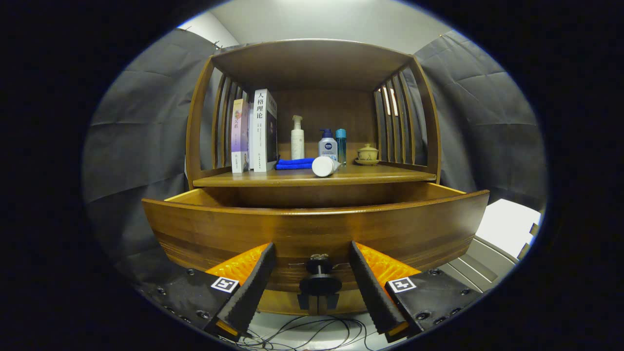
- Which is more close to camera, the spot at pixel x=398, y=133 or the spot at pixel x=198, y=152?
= spot at pixel x=198, y=152
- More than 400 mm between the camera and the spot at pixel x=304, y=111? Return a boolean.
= true
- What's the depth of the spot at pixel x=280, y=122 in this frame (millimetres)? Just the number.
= 578
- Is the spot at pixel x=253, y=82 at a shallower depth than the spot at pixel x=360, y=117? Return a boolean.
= true
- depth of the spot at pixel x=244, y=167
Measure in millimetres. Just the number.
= 418
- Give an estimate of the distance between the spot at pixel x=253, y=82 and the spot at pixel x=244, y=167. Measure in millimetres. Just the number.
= 377
